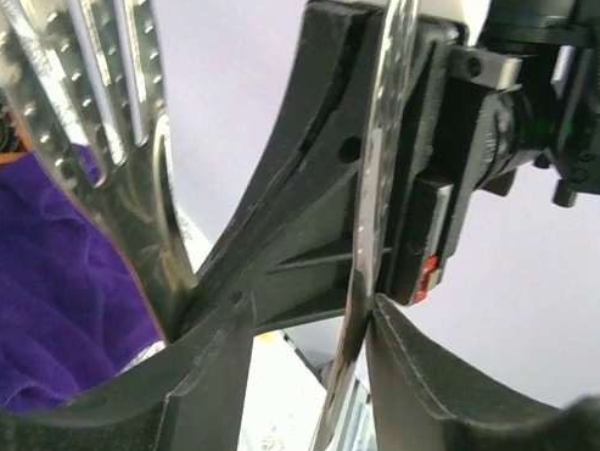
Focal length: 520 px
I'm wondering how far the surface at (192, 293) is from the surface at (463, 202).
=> 10.1cm.
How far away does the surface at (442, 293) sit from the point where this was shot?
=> 67.1cm.
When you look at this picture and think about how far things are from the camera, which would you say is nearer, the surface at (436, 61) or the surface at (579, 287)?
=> The surface at (436, 61).
